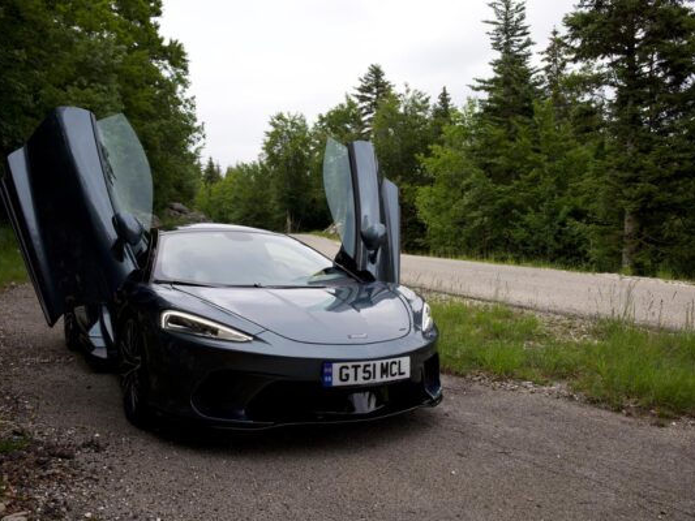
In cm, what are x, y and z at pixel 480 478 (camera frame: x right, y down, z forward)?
(60, 99, 291)

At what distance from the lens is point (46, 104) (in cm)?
1666

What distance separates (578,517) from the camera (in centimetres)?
253

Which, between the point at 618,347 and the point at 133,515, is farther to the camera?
the point at 618,347

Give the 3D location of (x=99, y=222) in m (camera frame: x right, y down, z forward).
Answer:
(-1.81, -0.28, 4.64)

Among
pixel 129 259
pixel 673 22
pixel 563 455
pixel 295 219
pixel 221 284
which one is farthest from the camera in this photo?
pixel 295 219

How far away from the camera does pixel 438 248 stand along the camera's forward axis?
36.6m

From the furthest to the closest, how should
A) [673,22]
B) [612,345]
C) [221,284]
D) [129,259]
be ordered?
[673,22] > [612,345] > [129,259] > [221,284]

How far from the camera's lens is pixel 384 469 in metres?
2.99

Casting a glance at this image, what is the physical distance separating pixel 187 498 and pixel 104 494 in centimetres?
34

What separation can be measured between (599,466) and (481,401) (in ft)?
3.96

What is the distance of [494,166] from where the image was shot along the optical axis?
30.3 m

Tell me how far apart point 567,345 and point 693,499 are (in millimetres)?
2973

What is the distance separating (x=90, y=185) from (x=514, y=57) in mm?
30631

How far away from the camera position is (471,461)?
3125 millimetres

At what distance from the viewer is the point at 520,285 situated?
34.0 ft

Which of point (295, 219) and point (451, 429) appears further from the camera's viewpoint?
point (295, 219)

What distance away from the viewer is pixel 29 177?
4985 mm

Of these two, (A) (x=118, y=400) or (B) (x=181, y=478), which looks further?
(A) (x=118, y=400)

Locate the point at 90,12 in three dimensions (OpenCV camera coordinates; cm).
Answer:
(-930, -899, 2304)

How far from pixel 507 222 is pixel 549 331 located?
23834mm

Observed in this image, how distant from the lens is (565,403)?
14.1 ft

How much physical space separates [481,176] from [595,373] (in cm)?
2645
